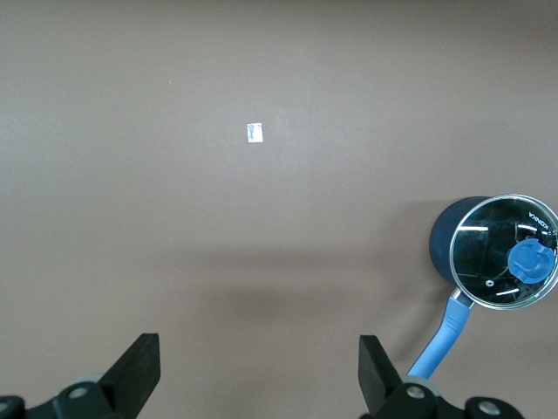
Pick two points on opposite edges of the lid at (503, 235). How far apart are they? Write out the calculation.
True size ~ 16.6 cm
Edge pixels: (503, 195), (503, 308)
Size in the image = 308 - 195 = 113 px
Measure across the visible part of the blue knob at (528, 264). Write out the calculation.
True size ~ 5.4 cm
Edge pixels: (519, 278), (542, 244)
Size in the image = sqrt((542 - 519)**2 + (278 - 244)**2) = 41 px
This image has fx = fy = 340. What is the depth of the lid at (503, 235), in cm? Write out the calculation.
Depth = focal length * true size / size in the image = 340 * 16.6 / 113 = 49.9 cm
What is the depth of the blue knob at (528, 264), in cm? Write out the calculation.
Depth = focal length * true size / size in the image = 340 * 5.4 / 41 = 44.8 cm
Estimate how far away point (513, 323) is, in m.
0.582
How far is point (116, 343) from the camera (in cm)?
58.9
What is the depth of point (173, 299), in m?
0.581
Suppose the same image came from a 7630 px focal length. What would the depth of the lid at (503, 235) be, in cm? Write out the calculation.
Depth = focal length * true size / size in the image = 7630 * 16.6 / 113 = 1120.9 cm
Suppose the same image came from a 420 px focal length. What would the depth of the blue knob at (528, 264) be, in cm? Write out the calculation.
Depth = focal length * true size / size in the image = 420 * 5.4 / 41 = 55.3 cm
